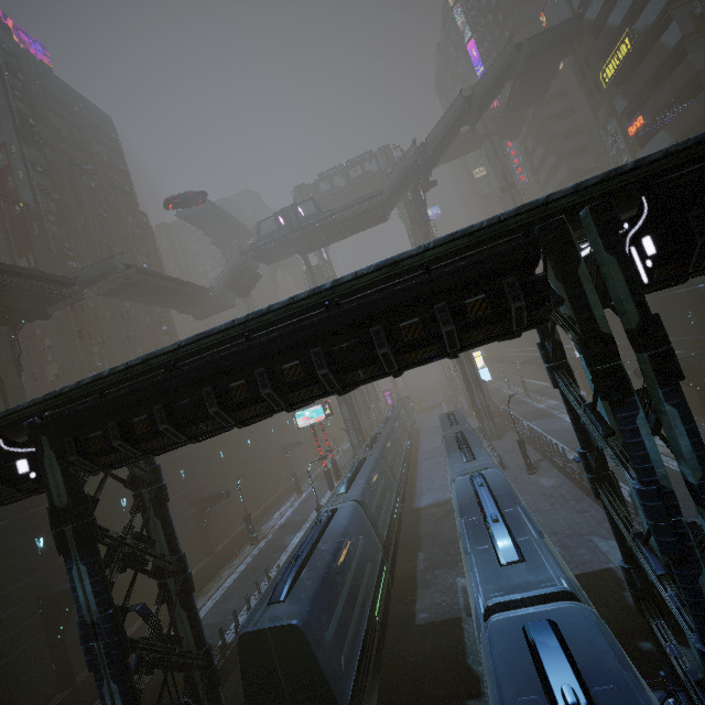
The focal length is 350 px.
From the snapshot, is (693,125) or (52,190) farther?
(52,190)

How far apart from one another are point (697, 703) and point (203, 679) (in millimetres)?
12867

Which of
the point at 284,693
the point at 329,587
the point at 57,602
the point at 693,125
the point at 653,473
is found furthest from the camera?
the point at 693,125

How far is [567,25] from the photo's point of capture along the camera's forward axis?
1465 inches

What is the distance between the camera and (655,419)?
7.33 meters

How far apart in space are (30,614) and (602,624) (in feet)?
84.2

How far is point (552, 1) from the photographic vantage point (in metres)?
41.8

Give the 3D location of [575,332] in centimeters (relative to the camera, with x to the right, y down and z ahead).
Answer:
(466, -43, 736)

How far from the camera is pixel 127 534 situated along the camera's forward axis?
1102 cm

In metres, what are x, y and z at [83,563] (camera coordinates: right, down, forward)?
(-6.94, 5.44, 9.09)

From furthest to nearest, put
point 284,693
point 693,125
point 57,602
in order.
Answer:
point 693,125
point 57,602
point 284,693

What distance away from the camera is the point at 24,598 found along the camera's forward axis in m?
17.9

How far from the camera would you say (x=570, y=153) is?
51969 millimetres

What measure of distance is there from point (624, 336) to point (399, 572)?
27.5m

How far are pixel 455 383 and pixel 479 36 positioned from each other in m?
62.9

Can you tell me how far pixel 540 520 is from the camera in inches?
745

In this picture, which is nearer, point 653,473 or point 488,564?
point 653,473

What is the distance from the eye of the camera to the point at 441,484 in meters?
31.8

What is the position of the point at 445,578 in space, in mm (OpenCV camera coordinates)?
(4885, 11880, 18500)

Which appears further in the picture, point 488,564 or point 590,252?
point 488,564

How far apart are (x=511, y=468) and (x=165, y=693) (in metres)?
24.3

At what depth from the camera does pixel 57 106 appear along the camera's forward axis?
4741cm

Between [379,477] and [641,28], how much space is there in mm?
43078
